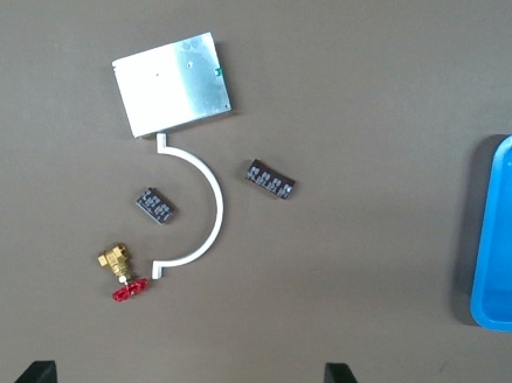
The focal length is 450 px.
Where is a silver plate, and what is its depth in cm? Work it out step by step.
Position in the image: (172, 85)
Endpoints: (122, 100), (221, 71)
Span in the image = sqrt((221 - 122)^2 + (100 - 71)^2) = 103 px
True span ≈ 13.0 cm
Distance = focal length * true span / span in the image = 450 * 13.0 / 103 = 56.8 cm
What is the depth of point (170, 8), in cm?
59.2
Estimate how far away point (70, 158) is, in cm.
62.7
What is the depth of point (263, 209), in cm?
62.5
